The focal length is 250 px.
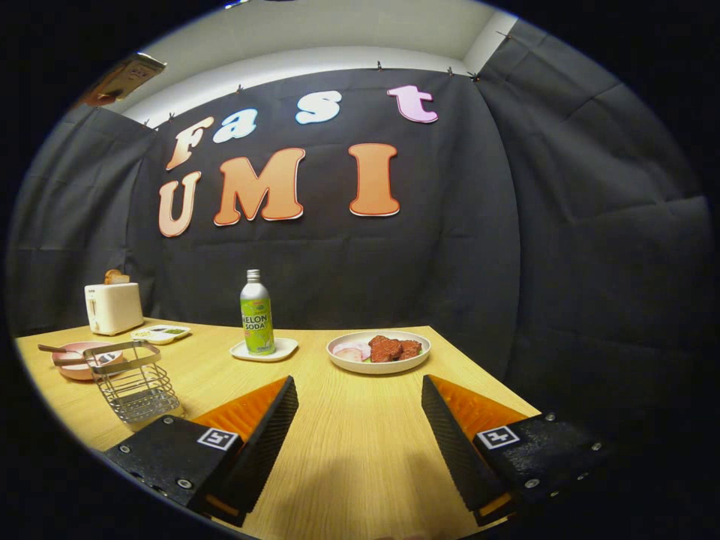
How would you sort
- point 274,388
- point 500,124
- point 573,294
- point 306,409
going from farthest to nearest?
point 500,124, point 573,294, point 306,409, point 274,388

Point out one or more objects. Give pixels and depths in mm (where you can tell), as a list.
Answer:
- pink plate [80,374]
- green soda bottle [256,314]: 453 mm
- white toaster [114,307]
- small white dish [284,350]: 488 mm
- empty wire cutlery holder [133,381]

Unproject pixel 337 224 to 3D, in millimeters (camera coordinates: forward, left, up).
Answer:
(781, 74, 169)

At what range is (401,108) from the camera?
749 millimetres

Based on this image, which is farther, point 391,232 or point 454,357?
point 391,232

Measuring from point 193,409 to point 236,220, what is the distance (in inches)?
30.00

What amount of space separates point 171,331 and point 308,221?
58.8 centimetres

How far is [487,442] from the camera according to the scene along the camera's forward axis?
57 mm

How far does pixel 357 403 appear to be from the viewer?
0.28m

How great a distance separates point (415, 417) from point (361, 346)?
0.28 meters

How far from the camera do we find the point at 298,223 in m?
0.79

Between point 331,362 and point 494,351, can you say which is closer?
point 331,362

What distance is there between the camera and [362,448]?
0.17 meters

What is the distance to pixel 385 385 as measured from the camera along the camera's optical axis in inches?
12.88

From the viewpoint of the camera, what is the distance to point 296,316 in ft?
2.62

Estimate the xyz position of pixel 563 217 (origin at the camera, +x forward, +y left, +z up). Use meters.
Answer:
(0.529, -0.604, 0.190)

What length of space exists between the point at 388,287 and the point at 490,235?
1.274ft

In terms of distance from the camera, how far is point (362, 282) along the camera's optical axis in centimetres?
78.5
